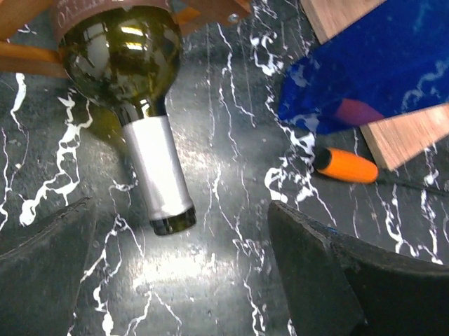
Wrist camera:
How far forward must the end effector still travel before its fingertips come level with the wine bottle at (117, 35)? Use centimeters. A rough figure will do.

7 cm

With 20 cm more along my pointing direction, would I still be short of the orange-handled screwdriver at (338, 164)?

no

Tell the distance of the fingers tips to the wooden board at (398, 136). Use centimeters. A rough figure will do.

29 cm

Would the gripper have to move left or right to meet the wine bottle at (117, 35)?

left

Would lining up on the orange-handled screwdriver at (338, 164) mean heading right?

yes

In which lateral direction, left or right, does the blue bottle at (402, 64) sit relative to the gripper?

right

